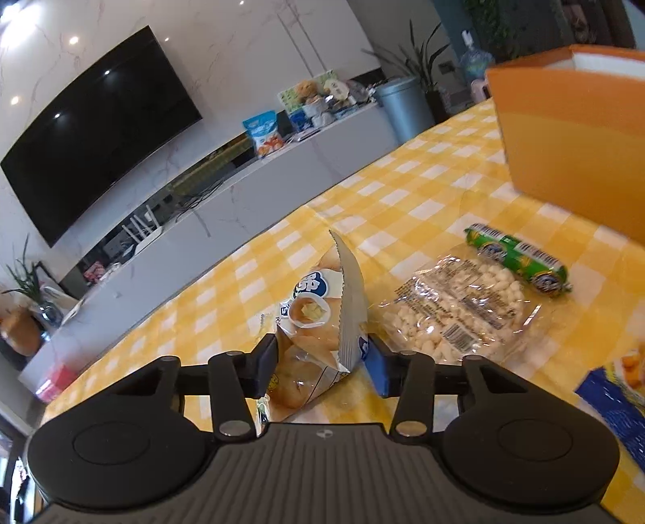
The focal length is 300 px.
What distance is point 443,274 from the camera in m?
0.173

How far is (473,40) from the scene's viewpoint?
1.611 meters

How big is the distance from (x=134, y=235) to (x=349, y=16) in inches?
76.04

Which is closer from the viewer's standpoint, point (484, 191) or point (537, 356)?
point (537, 356)

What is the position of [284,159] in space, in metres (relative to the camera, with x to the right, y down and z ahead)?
(-0.205, -0.570, 1.474)

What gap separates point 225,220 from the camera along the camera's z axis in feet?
4.865

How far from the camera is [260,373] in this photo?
0.104 meters

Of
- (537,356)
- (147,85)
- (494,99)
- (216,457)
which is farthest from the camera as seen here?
(147,85)

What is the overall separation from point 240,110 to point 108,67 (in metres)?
0.854

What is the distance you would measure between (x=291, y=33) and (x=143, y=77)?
891mm

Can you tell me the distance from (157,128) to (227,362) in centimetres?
165.4

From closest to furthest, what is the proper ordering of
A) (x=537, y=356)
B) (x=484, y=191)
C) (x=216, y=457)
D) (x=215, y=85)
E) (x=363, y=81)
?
1. (x=216, y=457)
2. (x=537, y=356)
3. (x=484, y=191)
4. (x=215, y=85)
5. (x=363, y=81)

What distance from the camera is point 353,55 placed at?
156.8 centimetres

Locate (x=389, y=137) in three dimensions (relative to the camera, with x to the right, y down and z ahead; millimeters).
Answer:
(379, -766, 1600)

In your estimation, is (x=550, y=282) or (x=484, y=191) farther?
(x=484, y=191)

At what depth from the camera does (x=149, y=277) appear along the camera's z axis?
1.435 meters

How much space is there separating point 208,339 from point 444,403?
9.24 inches

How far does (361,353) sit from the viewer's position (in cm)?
13.3

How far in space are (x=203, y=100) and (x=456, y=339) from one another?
1.753m

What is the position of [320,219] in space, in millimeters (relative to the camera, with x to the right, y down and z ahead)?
(-5, -62, 375)

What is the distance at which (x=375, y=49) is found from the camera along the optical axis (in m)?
1.588

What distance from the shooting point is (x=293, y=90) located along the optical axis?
153.2 centimetres
